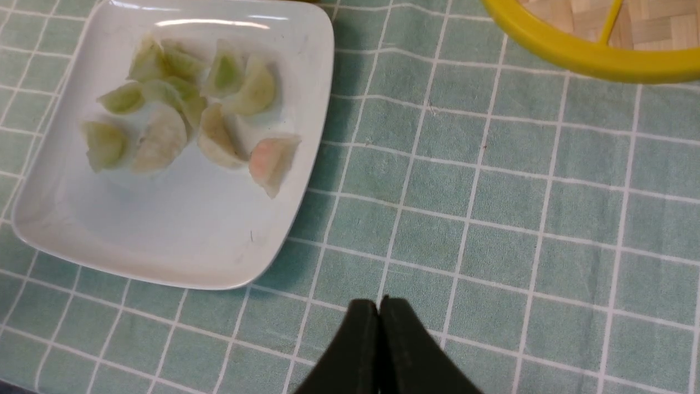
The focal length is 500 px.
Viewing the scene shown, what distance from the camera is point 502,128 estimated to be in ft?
1.17

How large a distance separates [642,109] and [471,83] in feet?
0.38

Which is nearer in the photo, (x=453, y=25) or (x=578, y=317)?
(x=578, y=317)

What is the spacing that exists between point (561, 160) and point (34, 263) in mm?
421

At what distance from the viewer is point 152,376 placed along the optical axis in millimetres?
368

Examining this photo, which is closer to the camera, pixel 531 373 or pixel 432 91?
pixel 531 373

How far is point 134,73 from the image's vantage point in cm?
44.5

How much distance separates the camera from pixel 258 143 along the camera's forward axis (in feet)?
1.30

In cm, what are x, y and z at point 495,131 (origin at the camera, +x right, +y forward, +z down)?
(10.4, 35.8, -4.7)

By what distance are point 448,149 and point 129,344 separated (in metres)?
0.28

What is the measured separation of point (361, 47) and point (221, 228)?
0.594ft

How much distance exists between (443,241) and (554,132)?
0.11 m

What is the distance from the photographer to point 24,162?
1.503 ft

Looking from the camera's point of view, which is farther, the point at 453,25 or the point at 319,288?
the point at 453,25

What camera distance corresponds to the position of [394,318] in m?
0.10

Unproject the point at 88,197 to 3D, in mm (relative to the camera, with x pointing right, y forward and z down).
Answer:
(-218, 426, 1)

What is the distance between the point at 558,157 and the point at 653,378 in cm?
14.7

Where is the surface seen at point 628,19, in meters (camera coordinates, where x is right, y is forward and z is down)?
(0.186, 0.335, -0.119)

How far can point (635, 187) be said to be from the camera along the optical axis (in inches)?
12.69

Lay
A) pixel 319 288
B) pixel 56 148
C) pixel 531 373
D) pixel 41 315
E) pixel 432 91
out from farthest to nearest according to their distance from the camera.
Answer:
pixel 56 148 → pixel 41 315 → pixel 432 91 → pixel 319 288 → pixel 531 373

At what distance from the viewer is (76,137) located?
0.44 meters

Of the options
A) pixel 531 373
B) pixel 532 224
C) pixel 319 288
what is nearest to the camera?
pixel 531 373

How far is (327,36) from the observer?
393 mm
